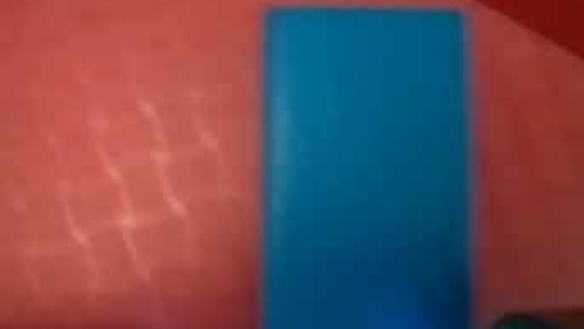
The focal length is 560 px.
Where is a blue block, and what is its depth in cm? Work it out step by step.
Location: (365, 277)
Edge pixels: (264, 231), (469, 231)
Apparent span = 469 − 264 = 205 px
Actual span ≈ 2.8 cm
Depth = focal length × actual span / apparent span = 560 × 2.8 / 205 = 7.6 cm
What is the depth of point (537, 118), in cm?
9.4
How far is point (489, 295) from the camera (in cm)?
9.2
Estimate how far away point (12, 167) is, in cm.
9.2
